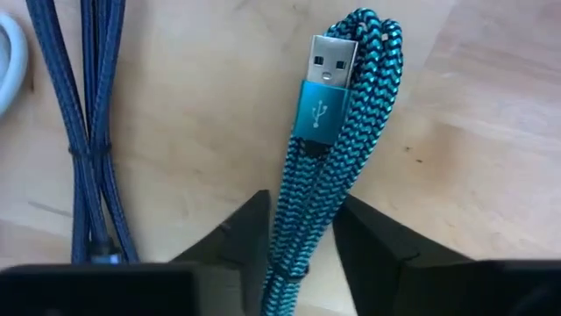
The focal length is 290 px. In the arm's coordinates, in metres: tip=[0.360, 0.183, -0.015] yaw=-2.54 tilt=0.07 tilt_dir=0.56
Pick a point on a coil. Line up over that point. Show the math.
Coil: pixel (298, 220)
Going straight down, the gripper lands at: (306, 205)
Gap right in the image ~ -0.003 m
Gap up in the image ~ 0.007 m (measured in the arm's xy plane; from this camera angle, the point appears below the landing spot)
Image right, in the arm's axes = (cos(yaw), sin(yaw)) = (cos(-2.54), sin(-2.54)) = (-0.824, -0.566)
Image up, in the arm's axes = (-sin(yaw), cos(yaw)) = (0.566, -0.824)
Move = gap right * image right + gap up * image up = -0.003 * (-0.824, -0.566) + 0.007 * (0.566, -0.824) = (0.006, -0.004) m
Goal = tip + move = (0.360, 0.183) + (0.006, -0.004) = (0.366, 0.179) m
Distance to move = sqrt(0.006**2 + (-0.004)**2) = 0.007 m
Lined up before moving (within 0.02 m)? 0.007 < 0.02, so yes
